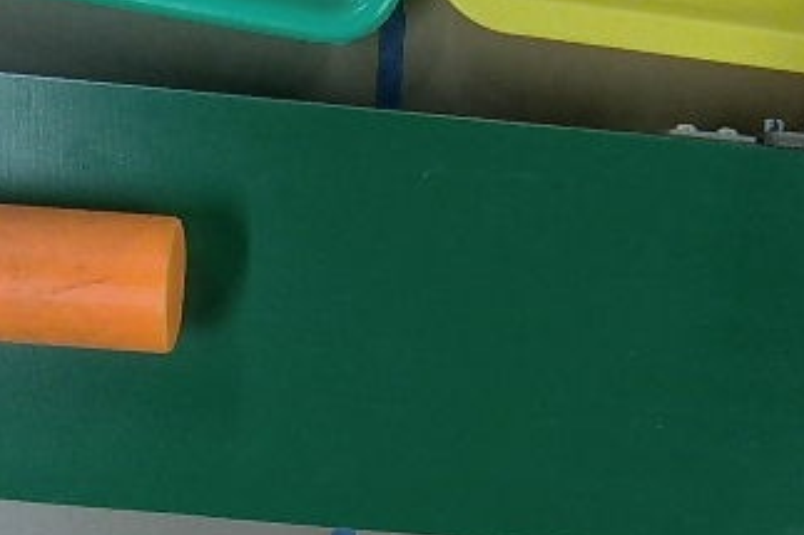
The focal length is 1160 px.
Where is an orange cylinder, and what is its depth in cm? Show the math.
Location: (21, 274)
Edges: (43, 342), (52, 211)
Span in pixels = √((52 - 43)² + (342 - 211)²) = 131 px
Physical span ≈ 4.3 cm
Depth = focal length · physical span / span in pixels = 1160 · 4.3 / 131 = 38.1 cm
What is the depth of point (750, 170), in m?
0.402
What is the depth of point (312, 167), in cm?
40.1
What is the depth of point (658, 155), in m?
0.401
